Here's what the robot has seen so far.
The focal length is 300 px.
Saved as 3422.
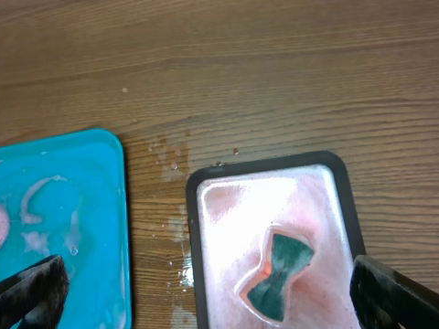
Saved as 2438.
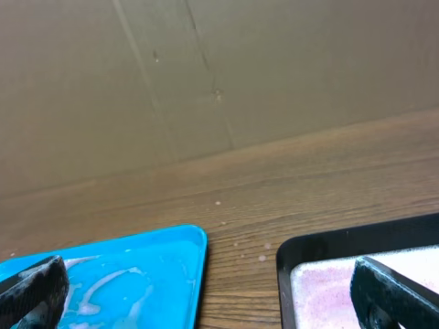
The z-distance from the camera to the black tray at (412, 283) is 7.5 centimeters.
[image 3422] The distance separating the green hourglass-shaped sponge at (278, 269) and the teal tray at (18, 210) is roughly 37.4 centimeters.
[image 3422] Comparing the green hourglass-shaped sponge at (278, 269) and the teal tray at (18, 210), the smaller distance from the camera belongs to the green hourglass-shaped sponge.
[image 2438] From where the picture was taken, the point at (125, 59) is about 61.9 centimeters away.
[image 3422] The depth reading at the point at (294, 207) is 37.0 centimeters.
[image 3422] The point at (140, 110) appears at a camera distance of 44.4 centimeters.
